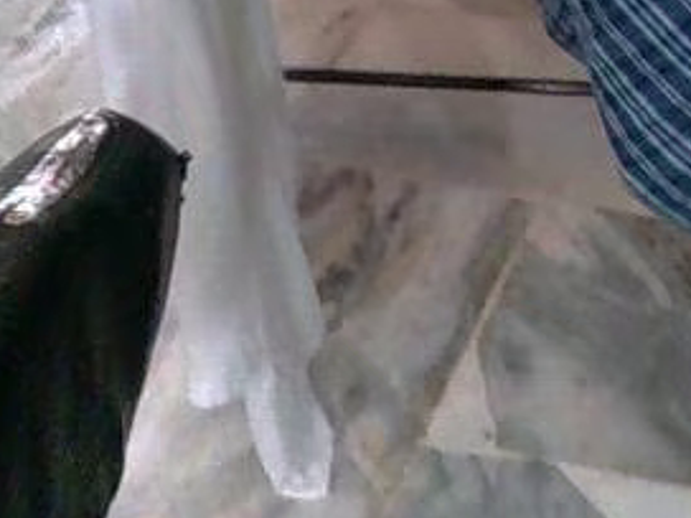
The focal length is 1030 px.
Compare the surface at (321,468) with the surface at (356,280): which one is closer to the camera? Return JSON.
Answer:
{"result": "surface at (321,468)"}
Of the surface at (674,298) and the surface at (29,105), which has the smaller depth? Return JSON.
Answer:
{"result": "surface at (674,298)"}
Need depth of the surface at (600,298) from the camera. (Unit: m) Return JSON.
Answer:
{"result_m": 1.019}
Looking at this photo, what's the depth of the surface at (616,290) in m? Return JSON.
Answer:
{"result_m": 1.025}
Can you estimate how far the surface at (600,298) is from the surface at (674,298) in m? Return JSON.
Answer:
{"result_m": 0.073}
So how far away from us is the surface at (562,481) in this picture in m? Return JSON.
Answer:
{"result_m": 0.905}
